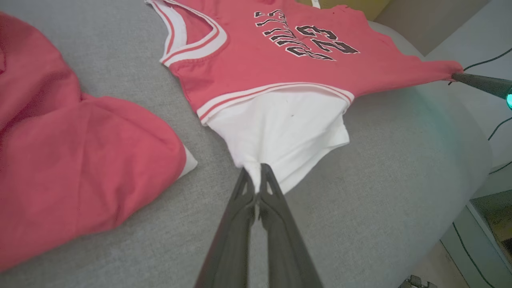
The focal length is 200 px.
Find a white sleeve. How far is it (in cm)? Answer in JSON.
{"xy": [280, 136], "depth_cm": 13.5}
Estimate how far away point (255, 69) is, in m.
0.216
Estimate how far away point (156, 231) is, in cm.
13.8
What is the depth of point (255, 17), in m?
0.298
